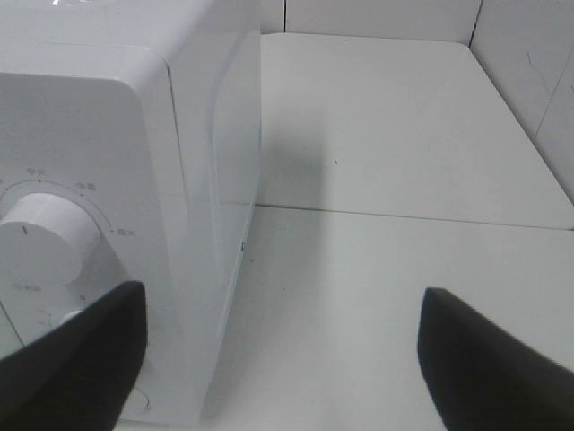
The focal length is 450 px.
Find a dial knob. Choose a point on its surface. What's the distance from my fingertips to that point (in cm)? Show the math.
Where the fingertips would meet: at (288, 315), depth ≈ 12.0 cm
Dial knob: at (48, 235), depth ≈ 17.6 cm
Forward = object depth - fingertip depth = 17.6 - 12.0 = 5.6 cm
Right of the fingertips ≈ -9.3 cm
Down from the fingertips ≈ -1.7 cm
Straight-line distance = √(forward² + right² + down²) = √(5.6² + (-9.3)² + (-1.7)²) = 11.0 cm
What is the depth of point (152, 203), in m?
0.18
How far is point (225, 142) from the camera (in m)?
0.30
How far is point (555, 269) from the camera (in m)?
0.44
